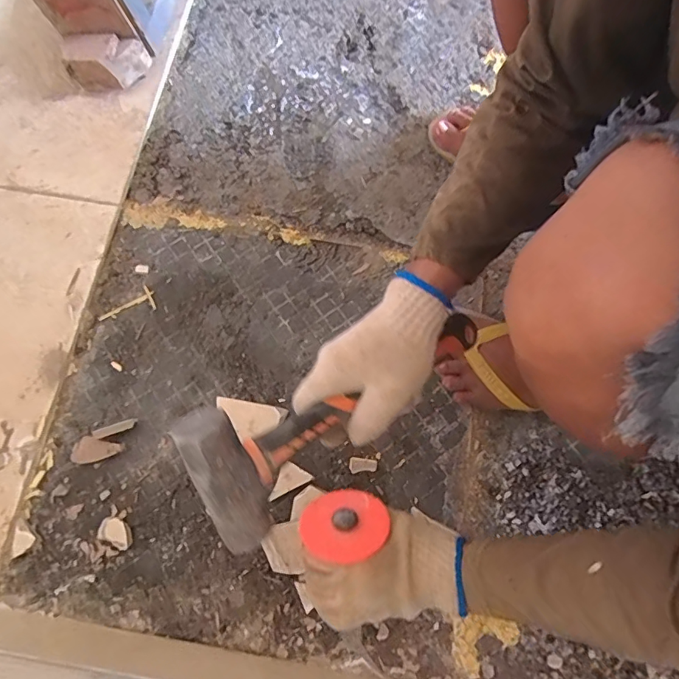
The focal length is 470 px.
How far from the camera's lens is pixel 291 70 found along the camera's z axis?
732 mm

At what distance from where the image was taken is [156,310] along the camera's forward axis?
61.3cm

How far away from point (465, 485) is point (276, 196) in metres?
0.458

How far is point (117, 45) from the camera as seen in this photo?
66.0 centimetres

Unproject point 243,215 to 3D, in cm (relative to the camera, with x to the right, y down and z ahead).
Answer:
(-13.5, -17.4, 65.6)

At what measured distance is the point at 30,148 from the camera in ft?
2.209

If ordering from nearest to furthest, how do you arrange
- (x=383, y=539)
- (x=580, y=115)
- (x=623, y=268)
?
(x=623, y=268) < (x=580, y=115) < (x=383, y=539)

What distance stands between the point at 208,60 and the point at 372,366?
0.645 meters

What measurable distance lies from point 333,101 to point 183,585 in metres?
0.686

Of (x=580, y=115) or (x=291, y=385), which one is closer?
(x=580, y=115)

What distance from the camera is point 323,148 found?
69.1 centimetres

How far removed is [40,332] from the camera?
1.943 ft

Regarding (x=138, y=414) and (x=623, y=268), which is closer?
(x=623, y=268)

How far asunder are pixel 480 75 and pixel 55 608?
0.910 metres

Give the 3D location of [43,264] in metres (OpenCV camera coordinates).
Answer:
(-0.389, -0.098, 0.616)

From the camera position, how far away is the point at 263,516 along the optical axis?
1.095 ft

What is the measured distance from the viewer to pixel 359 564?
377 mm

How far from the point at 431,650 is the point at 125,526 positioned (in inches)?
14.37

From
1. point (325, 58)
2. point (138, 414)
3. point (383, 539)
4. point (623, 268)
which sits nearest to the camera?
point (623, 268)

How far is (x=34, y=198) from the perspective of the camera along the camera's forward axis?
0.654 meters

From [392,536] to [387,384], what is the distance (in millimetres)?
138

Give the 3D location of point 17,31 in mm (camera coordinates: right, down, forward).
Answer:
(-512, -489, 745)
